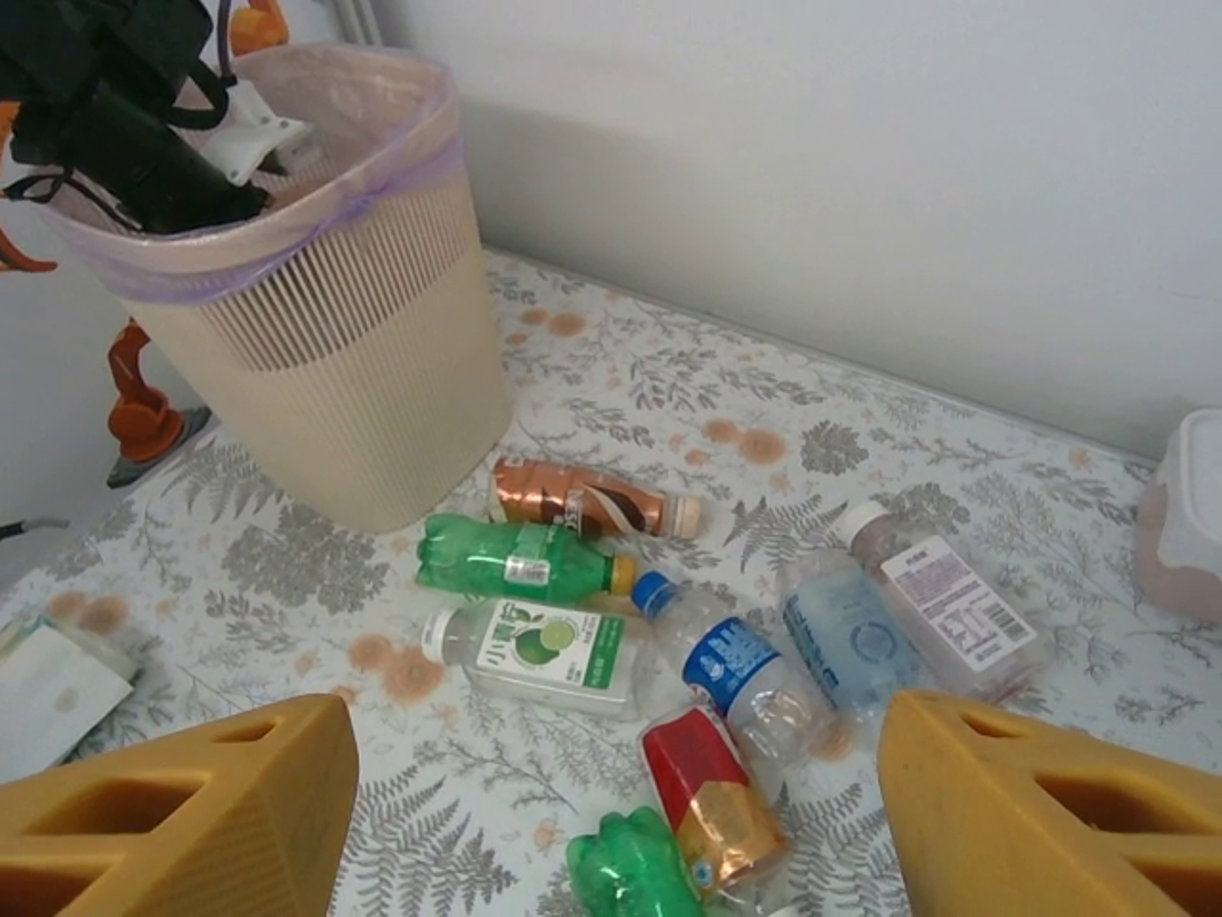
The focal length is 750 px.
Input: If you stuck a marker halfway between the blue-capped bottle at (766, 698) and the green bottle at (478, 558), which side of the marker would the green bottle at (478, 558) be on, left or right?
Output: Left
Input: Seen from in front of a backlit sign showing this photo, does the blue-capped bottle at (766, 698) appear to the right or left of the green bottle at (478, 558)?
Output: Right
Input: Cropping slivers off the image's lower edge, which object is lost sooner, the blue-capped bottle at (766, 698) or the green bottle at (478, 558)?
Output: The blue-capped bottle
